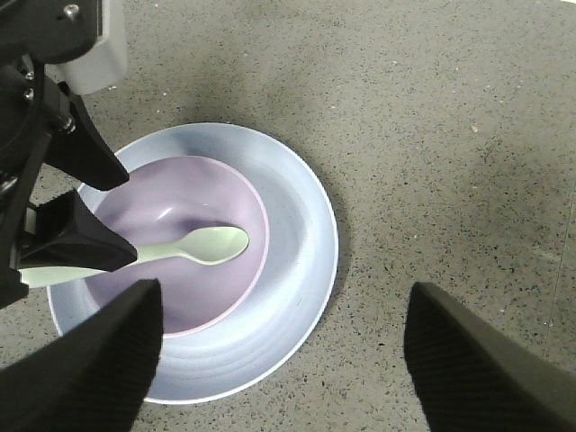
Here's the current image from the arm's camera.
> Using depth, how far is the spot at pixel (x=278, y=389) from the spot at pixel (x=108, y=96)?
0.322 metres
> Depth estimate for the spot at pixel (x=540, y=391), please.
0.070 metres
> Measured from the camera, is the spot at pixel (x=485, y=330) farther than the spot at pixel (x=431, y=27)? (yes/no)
no
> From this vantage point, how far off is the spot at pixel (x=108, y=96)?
0.450 metres
